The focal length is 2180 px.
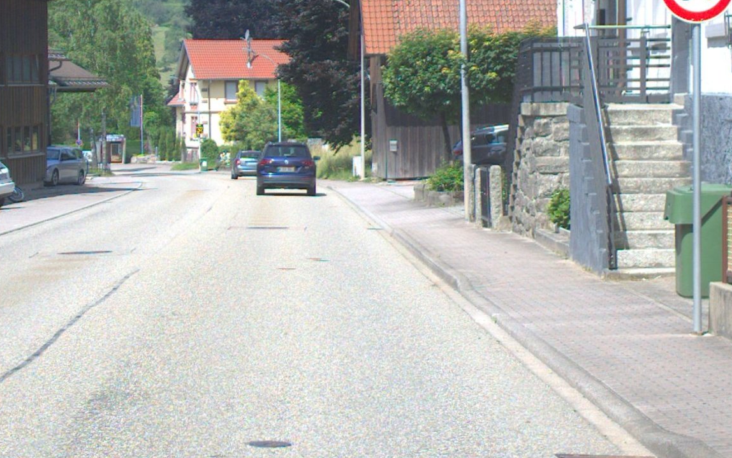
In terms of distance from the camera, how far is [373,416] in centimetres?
1244

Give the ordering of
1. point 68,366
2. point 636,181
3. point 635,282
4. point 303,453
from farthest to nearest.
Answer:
point 636,181
point 635,282
point 68,366
point 303,453

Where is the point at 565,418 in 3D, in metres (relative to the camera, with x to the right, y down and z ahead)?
(1.14, 1.08, 12.59)

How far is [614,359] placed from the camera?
50.9ft

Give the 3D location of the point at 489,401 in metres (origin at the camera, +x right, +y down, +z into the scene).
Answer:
(0.75, 1.04, 13.31)

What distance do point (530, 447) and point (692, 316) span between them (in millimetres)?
7602

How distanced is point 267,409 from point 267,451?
1.55 metres

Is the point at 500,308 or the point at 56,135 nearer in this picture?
the point at 500,308

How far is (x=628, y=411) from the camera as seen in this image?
12741 mm

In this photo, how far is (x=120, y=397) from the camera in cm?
1331

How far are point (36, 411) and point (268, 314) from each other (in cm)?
726

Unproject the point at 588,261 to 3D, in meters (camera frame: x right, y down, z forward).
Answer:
(2.65, 0.38, 26.22)

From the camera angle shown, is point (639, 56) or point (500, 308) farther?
point (639, 56)

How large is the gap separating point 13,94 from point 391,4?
578 inches

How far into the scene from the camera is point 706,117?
25.3m

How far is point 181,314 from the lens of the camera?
63.6 feet

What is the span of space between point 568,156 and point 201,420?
19.8 metres

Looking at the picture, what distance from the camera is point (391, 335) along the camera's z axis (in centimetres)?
1791

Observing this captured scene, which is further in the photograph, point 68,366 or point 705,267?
point 705,267

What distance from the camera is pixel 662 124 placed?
2553 centimetres

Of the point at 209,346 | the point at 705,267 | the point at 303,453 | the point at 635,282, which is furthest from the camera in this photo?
the point at 635,282

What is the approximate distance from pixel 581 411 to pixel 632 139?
12575 mm

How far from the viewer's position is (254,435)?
11.6 m
